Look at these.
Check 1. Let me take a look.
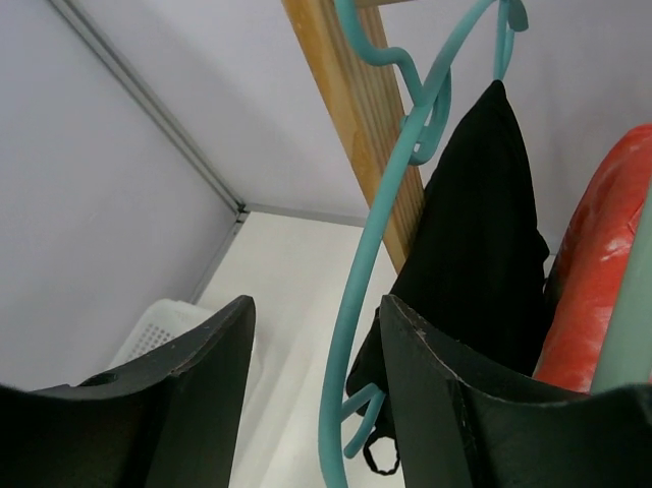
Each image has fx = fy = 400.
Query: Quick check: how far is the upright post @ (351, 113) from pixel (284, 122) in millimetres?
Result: Roughly 505 mm.
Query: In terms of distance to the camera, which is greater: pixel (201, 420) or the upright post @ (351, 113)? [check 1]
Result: The upright post @ (351, 113).
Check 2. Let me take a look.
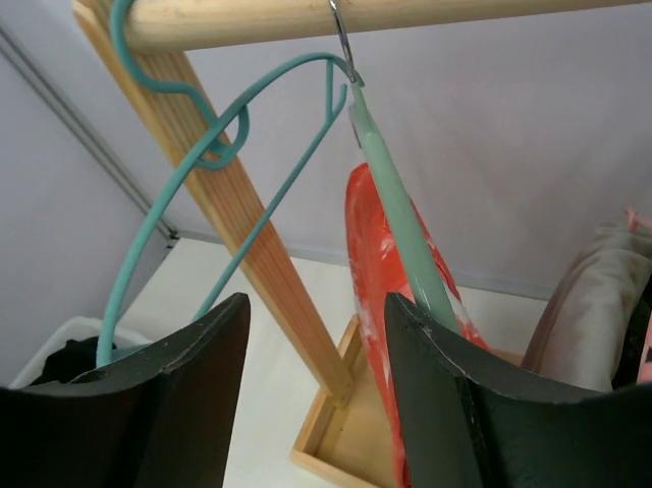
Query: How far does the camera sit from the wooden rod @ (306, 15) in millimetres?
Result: Roughly 162 mm.
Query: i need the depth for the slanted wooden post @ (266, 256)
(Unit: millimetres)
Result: Roughly 369 mm.
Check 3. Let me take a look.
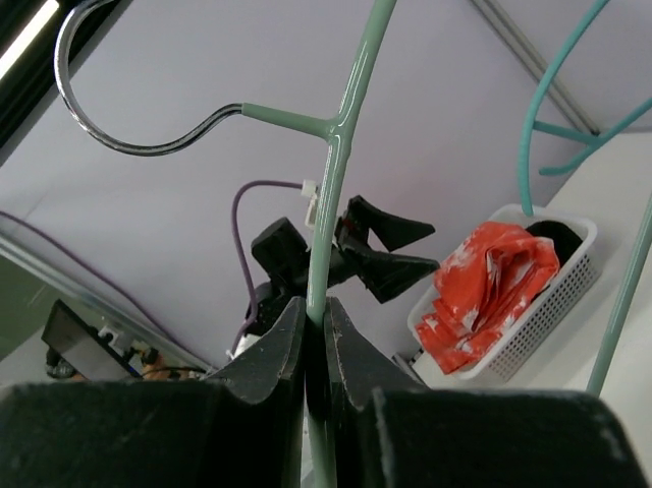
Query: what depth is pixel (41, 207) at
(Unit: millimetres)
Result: Roughly 784 mm.
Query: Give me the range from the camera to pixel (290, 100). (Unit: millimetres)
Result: Roughly 830 mm.
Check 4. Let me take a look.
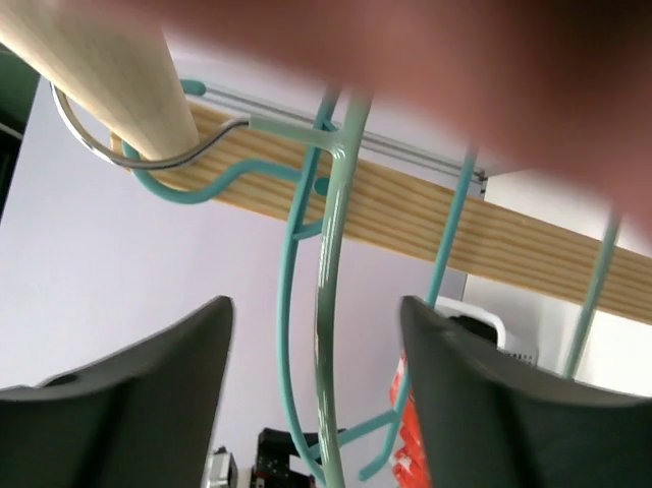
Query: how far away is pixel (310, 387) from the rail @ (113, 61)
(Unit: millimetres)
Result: Roughly 870 mm.
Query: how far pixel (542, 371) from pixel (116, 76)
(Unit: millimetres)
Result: Roughly 111 mm.
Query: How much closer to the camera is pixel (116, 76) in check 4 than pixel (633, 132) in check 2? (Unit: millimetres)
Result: 327 mm.
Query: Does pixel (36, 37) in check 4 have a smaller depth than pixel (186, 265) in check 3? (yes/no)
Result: Yes.
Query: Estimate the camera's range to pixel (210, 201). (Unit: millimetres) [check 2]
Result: Roughly 296 mm.
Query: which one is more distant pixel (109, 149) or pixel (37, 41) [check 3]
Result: Pixel (37, 41).
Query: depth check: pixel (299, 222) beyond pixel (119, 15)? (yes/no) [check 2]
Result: Yes.
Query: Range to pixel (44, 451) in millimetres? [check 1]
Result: Roughly 42 mm.
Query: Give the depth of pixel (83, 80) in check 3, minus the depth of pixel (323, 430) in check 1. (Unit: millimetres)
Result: 567 mm.
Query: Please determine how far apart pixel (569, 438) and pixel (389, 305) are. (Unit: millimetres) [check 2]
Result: Roughly 95 mm.
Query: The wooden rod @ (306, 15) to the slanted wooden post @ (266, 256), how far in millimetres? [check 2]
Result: Roughly 235 mm.
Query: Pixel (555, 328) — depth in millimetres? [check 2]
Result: Roughly 303 mm.
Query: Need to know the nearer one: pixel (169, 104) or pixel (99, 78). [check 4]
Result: Pixel (99, 78).
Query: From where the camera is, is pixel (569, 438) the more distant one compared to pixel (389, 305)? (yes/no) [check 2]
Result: No.
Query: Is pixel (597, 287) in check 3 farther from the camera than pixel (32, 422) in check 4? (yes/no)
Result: Yes.
